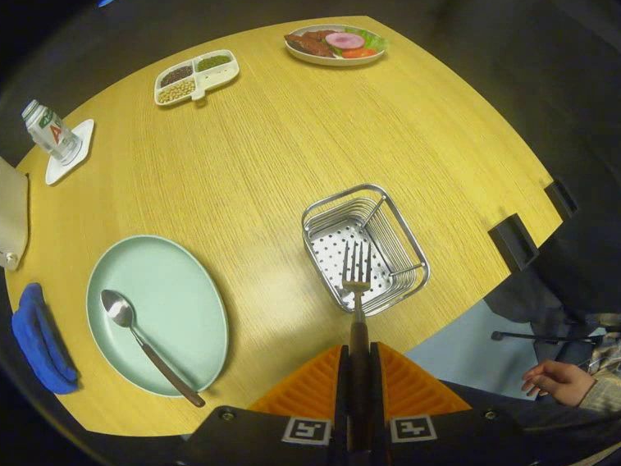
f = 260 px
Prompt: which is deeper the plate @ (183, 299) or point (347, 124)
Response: Measured from the camera, the farther of the plate @ (183, 299) and point (347, 124) is point (347, 124).

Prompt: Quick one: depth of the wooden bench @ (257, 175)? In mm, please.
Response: The camera sees the wooden bench @ (257, 175) at a depth of 327 mm.

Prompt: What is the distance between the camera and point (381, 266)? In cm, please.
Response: The range from the camera to point (381, 266) is 28.1 cm.

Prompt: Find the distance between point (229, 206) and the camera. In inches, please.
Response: The depth of point (229, 206) is 12.3 in.

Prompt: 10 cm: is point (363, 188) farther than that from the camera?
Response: Yep

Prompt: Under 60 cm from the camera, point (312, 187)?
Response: Yep

